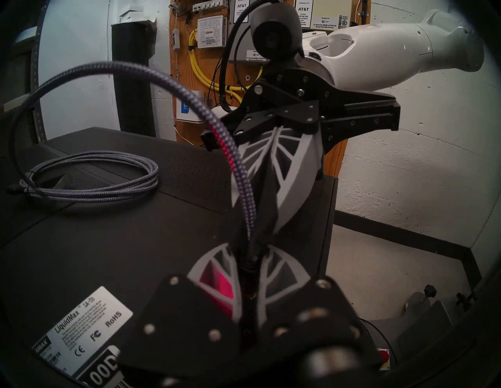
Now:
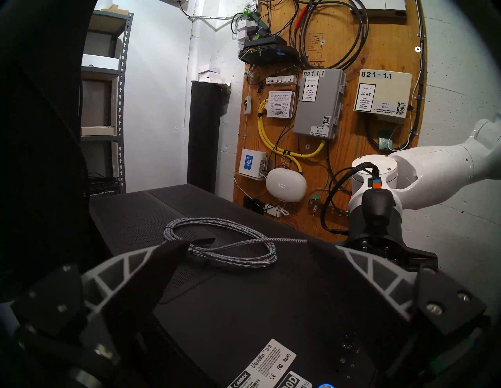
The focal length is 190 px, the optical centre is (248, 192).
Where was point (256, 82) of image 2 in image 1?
[183, 13]
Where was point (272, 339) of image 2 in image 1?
[101, 288]
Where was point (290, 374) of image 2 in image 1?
[108, 351]
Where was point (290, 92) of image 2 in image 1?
[221, 17]
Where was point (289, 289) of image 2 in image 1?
[167, 211]
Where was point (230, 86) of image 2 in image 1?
[155, 23]
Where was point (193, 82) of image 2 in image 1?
[112, 26]
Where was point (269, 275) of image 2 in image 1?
[144, 198]
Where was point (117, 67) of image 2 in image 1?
[34, 34]
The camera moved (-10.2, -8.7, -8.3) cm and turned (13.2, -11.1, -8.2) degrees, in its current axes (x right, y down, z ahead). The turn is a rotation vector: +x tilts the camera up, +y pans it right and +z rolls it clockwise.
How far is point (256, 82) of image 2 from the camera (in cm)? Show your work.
Same point in image 1: (183, 13)
Lens distortion: too large to triangulate
Depth by eye ≈ 135.1 cm
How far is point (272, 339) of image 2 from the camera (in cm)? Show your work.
Same point in image 1: (101, 288)
Lens distortion: too large to triangulate
Depth by eye ≈ 18.2 cm
